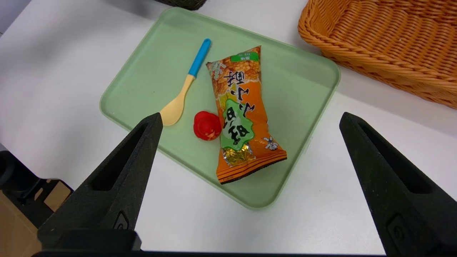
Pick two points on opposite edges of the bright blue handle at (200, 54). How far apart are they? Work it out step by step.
True size ≈ 7.9 cm
Edges: (192, 75), (208, 38)
Size in pixels = sqrt((208 - 192)^2 + (75 - 38)^2) = 40 px
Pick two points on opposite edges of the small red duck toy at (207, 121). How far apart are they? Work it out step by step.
True size ≈ 4.7 cm
Edges: (207, 111), (207, 140)
Size in pixels = 140 - 111 = 29 px
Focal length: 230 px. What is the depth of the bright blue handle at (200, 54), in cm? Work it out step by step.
Distance from the camera = focal length * true size / size in pixels = 230 * 7.9 / 40 = 45.4 cm
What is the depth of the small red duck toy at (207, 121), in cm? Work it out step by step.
Distance from the camera = focal length * true size / size in pixels = 230 * 4.7 / 29 = 37.3 cm
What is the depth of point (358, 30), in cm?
38.1
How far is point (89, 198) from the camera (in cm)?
6.8
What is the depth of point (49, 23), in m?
0.586
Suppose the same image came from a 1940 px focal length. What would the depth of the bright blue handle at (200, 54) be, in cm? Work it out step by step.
Distance from the camera = focal length * true size / size in pixels = 1940 * 7.9 / 40 = 383.1 cm
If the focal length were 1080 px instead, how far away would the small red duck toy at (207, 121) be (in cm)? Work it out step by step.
Distance from the camera = focal length * true size / size in pixels = 1080 * 4.7 / 29 = 175.0 cm
